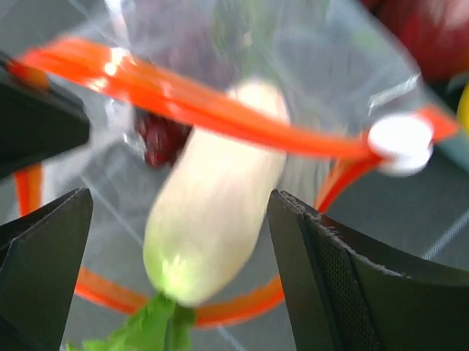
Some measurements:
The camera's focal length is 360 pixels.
distance gripper fingertips→the teal bowl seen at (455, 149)? Measure in inches.
6.5 inches.
Give me the fingertip distance to the white oblong vegetable. Measure in inches.
0.9 inches.
